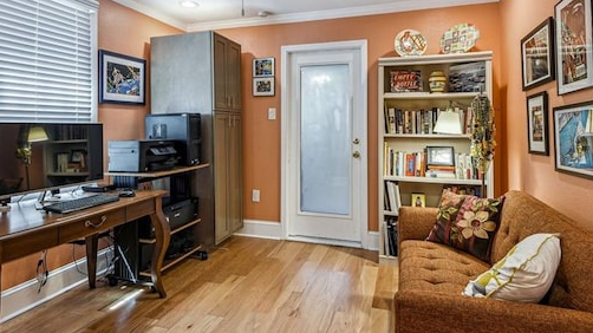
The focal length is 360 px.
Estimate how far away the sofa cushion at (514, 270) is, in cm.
137.4
